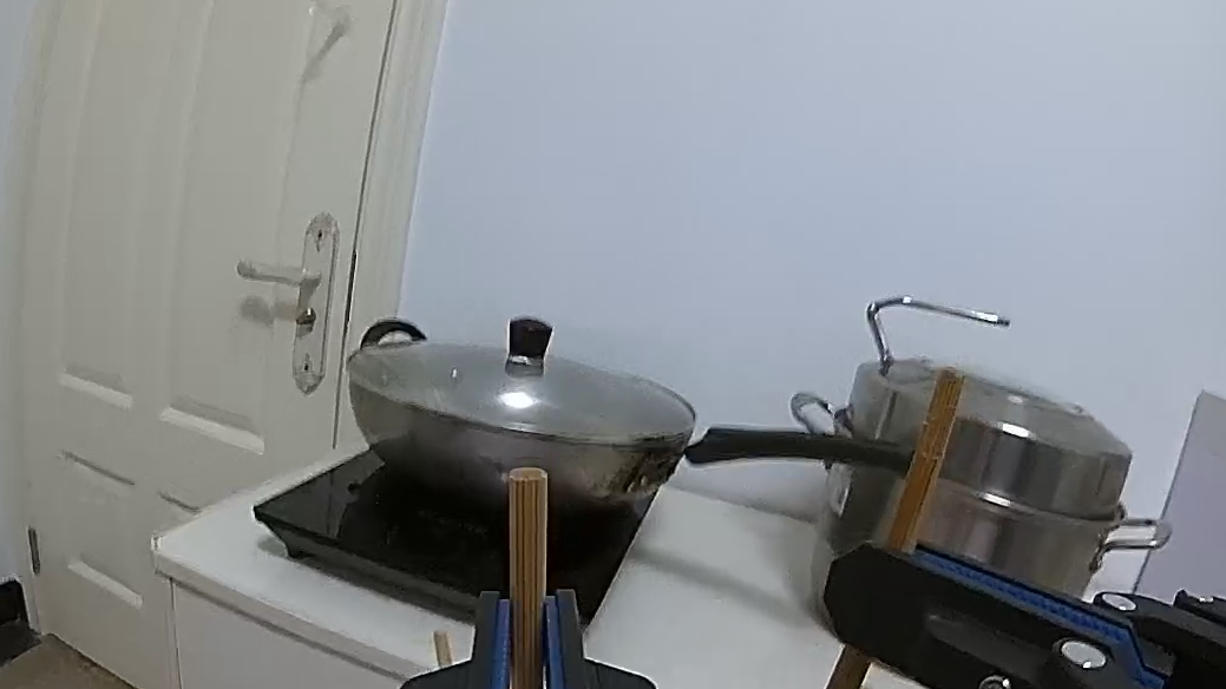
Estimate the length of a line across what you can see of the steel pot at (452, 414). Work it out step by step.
True size ≈ 30.0 cm
Edge pixels: (354, 412), (694, 417)
Size in the image = √((694 - 354)² + (417 - 412)²) = 340 px
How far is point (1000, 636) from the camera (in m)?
0.086
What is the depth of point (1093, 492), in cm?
44.2
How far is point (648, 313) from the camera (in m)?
0.868
